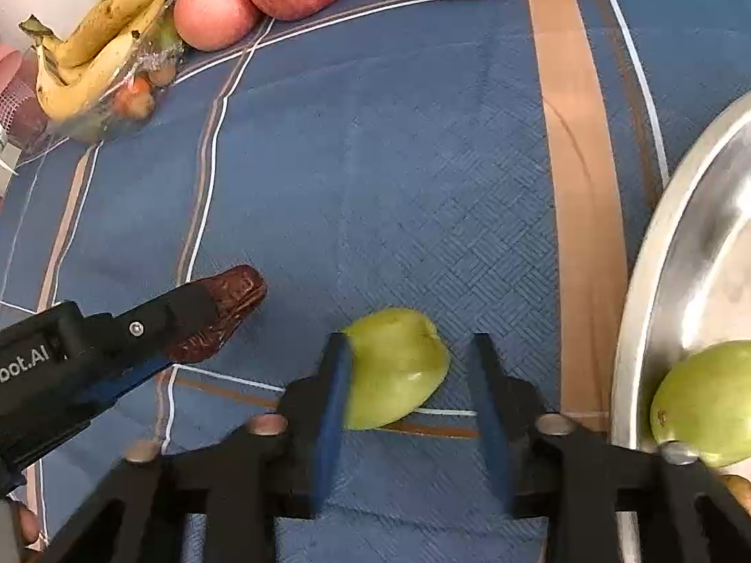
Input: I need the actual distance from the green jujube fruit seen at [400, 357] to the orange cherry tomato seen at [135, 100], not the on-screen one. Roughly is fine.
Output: 12 inches
